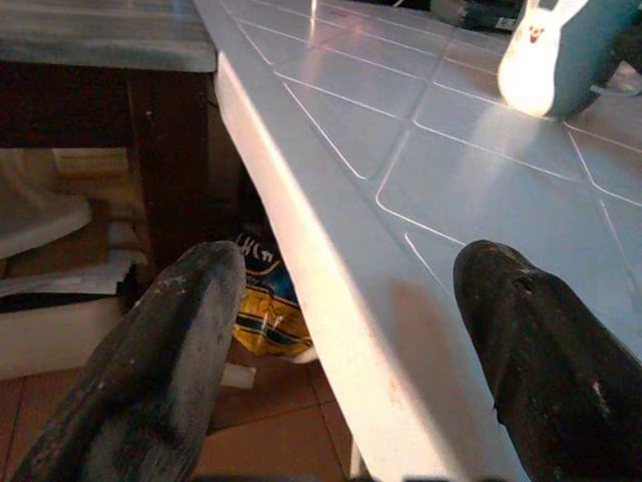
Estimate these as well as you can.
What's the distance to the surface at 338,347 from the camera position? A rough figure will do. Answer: Roughly 6 in
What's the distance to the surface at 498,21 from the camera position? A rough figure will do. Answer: Roughly 23 in
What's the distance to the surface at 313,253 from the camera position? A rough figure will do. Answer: Roughly 7 in
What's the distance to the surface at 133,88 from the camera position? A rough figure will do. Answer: Roughly 13 in
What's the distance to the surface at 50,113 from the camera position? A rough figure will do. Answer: Roughly 13 in
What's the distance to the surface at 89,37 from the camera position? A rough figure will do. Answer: Roughly 12 in
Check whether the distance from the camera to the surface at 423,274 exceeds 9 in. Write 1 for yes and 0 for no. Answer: 0
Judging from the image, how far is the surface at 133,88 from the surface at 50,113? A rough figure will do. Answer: Roughly 3 in
